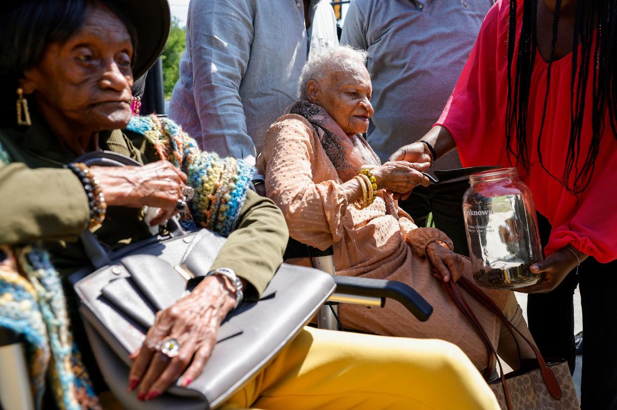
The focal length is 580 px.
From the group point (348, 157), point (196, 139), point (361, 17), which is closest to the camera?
point (348, 157)

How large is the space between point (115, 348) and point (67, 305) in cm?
21

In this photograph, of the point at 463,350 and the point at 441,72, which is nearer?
the point at 463,350

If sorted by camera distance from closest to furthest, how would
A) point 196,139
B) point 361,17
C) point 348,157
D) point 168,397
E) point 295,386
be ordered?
point 168,397, point 295,386, point 348,157, point 196,139, point 361,17

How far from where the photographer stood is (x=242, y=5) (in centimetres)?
275

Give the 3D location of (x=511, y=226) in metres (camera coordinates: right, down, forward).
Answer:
(0.79, 0.08, 2.25)

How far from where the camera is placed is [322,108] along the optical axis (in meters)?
2.62

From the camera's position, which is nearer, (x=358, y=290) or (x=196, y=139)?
(x=358, y=290)

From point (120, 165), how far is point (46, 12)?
0.41m

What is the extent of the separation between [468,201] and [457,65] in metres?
1.42

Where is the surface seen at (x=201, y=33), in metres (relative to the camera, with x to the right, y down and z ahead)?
(-0.50, -0.81, 2.71)

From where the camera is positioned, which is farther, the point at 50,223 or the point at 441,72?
the point at 441,72

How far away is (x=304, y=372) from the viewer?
1595 mm

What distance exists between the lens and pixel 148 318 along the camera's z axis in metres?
1.31

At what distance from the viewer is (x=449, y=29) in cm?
345

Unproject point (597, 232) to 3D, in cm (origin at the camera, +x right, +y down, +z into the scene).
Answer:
(104, 10, 209)

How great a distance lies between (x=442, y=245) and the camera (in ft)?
7.97

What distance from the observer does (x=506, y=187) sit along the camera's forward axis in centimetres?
223

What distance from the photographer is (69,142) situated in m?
1.59

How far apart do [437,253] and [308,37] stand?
147 centimetres

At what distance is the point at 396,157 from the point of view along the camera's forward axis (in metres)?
2.55

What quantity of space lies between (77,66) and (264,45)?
148cm

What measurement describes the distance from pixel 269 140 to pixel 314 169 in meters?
0.22
